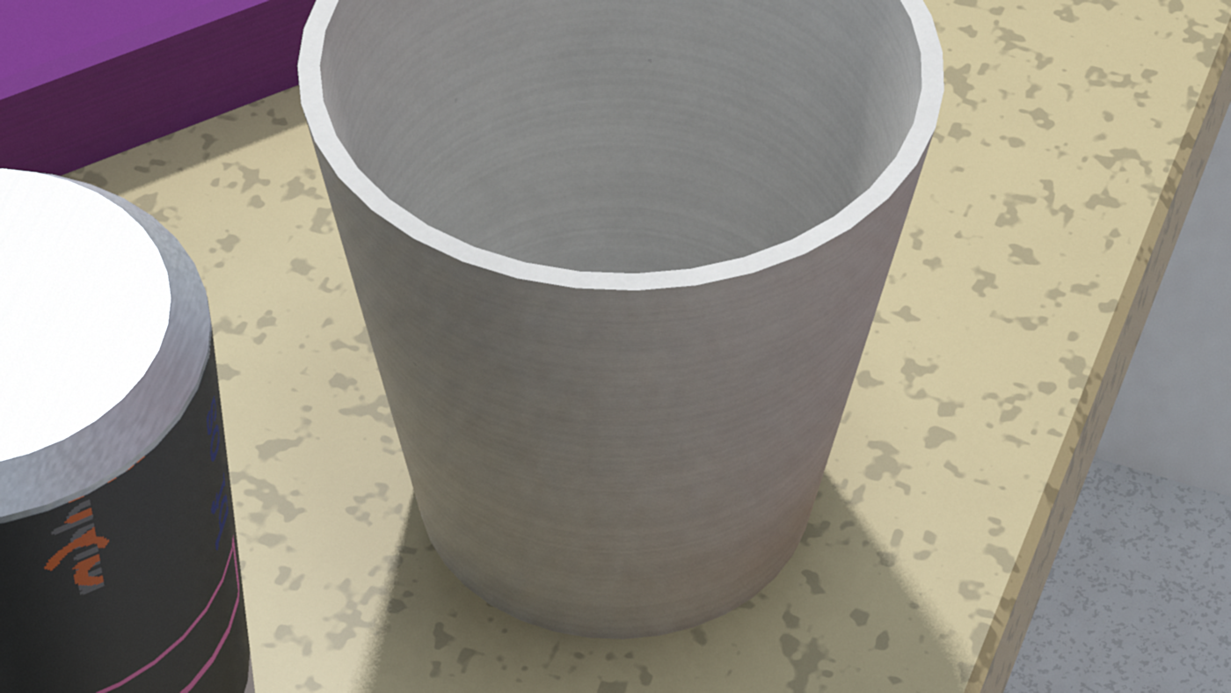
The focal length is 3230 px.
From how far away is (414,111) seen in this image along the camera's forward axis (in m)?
0.480

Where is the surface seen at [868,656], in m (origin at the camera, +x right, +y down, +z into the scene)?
(0.038, 0.047, 0.487)

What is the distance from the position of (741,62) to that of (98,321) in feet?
0.536

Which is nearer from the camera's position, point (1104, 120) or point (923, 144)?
point (923, 144)

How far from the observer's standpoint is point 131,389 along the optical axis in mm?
342

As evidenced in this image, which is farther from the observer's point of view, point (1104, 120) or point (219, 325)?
point (1104, 120)

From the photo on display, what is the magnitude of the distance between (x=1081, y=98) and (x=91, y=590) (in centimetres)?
27.3

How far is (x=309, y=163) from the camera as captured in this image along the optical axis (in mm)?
560

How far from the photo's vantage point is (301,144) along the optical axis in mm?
563

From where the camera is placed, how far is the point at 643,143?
503 mm

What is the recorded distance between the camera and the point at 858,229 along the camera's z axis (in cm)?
42.6

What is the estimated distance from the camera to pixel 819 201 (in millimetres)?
488

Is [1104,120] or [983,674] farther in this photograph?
[1104,120]

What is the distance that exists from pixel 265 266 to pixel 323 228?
13 millimetres

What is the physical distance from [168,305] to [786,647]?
0.165 m

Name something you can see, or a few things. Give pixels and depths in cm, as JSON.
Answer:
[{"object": "cup", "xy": [616, 382], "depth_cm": 43.2}]

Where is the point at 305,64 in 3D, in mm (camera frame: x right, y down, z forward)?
(-43, -39, 444)

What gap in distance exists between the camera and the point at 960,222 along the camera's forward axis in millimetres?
552
